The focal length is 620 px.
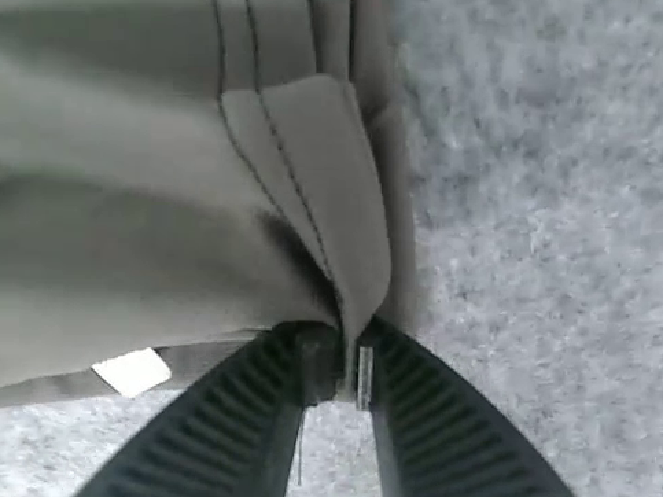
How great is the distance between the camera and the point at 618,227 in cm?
13.0

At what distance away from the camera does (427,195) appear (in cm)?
13.1

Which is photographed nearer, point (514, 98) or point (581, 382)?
point (514, 98)

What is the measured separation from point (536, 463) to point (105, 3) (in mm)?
105

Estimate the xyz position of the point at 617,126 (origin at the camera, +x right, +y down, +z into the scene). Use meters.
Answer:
(0.057, -0.024, 0.119)

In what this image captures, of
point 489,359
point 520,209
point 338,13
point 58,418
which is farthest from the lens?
point 58,418

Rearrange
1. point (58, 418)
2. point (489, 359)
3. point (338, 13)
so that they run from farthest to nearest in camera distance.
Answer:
point (58, 418), point (489, 359), point (338, 13)

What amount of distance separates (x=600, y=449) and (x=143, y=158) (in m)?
0.135

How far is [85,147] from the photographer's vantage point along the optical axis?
0.415 feet

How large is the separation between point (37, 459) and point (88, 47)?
0.413ft

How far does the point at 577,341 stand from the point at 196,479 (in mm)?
97

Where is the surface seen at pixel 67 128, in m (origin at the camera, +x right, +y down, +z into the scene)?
(-0.051, -0.023, 0.124)

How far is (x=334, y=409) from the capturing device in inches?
6.36

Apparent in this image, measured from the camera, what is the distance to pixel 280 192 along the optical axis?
0.124 m

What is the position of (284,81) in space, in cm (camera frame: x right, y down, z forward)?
(-0.9, -3.1, 11.5)

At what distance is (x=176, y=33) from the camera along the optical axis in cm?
11.4

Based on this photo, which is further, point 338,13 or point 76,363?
point 76,363

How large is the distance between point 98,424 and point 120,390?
2.4 centimetres

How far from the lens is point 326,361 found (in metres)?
0.124

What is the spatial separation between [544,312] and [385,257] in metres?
0.044

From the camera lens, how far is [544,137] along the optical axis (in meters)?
0.122

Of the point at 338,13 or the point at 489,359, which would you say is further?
the point at 489,359

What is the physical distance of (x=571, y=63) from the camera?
11.4 cm
